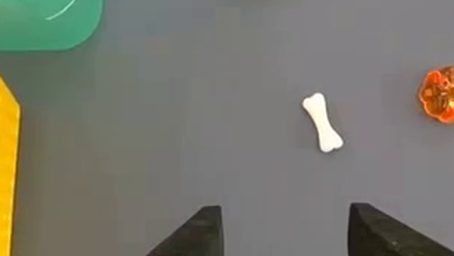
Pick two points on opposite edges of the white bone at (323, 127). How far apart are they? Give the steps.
Actual size ~ 2.5 cm
Edges: (310, 96), (333, 149)
Size in the image = sqrt((333 - 310)**2 + (149 - 96)**2) = 58 px
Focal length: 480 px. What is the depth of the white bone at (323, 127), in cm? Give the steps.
Distance = focal length * actual size / size in the image = 480 * 2.5 / 58 = 20.7 cm
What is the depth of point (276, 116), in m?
0.21
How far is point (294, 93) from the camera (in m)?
0.21
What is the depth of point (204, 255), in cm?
7.8
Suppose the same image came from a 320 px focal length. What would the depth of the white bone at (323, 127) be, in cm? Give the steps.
Distance = focal length * actual size / size in the image = 320 * 2.5 / 58 = 13.8 cm
